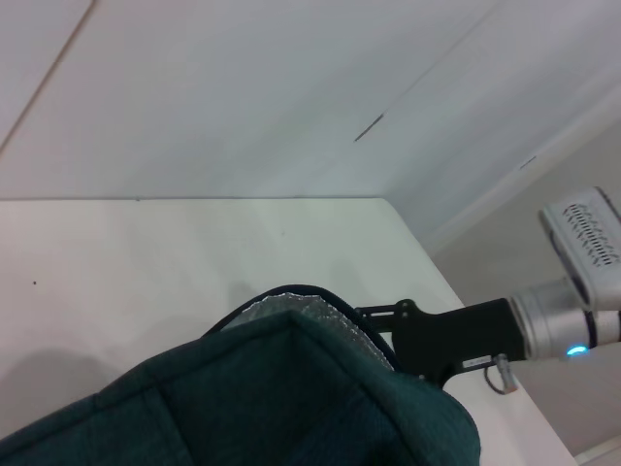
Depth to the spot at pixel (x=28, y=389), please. Approximately 34.1 cm.
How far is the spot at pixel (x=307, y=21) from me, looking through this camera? Close to 41.5 cm.
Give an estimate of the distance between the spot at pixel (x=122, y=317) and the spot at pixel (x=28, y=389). Somewhere around 8.9 cm.
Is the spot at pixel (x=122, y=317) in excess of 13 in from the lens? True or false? True.
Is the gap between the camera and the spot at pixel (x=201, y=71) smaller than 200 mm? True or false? False.
